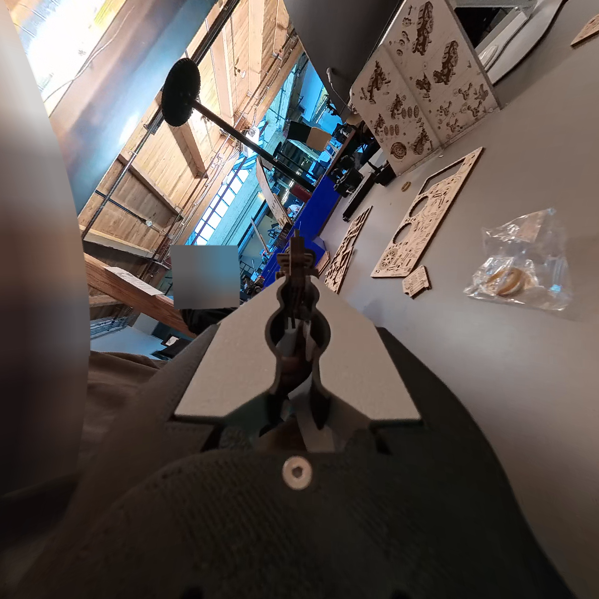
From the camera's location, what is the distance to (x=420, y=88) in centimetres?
34.0

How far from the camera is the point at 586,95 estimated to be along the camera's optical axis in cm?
18.7

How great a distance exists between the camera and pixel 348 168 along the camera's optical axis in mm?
878

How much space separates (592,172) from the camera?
152mm

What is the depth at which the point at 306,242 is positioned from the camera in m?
0.714

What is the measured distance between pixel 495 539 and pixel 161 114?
181.66 inches

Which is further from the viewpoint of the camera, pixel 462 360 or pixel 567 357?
pixel 462 360

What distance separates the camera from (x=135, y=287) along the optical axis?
6.389 feet

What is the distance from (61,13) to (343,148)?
2.177 meters

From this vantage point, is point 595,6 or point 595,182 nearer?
point 595,182

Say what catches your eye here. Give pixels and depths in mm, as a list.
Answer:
- grey table (470, 356): 159 mm

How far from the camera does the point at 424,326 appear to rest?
0.211 metres

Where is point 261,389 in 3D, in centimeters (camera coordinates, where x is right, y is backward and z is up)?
(-1.1, -7.0, -2.5)

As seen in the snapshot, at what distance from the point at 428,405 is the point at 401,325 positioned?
18.2 centimetres

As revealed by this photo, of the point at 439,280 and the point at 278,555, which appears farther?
the point at 439,280

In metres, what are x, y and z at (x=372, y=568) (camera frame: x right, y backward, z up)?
(0.011, -0.039, -0.042)

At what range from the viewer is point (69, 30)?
5.474 ft

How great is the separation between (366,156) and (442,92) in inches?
113.34
